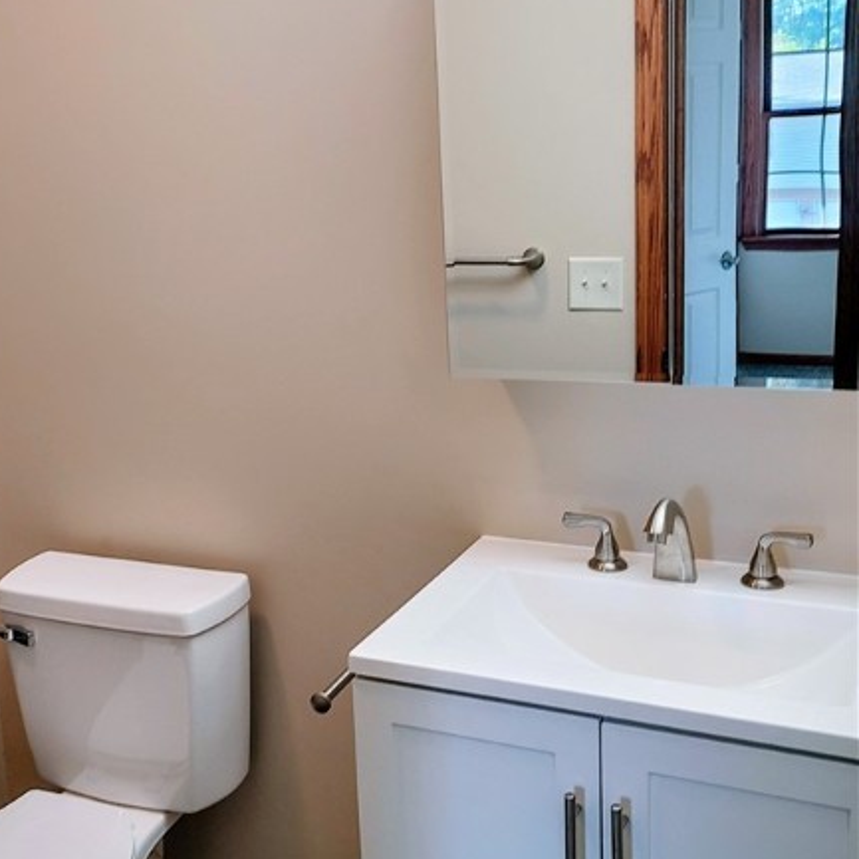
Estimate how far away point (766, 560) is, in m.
1.489
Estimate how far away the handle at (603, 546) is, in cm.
163.7
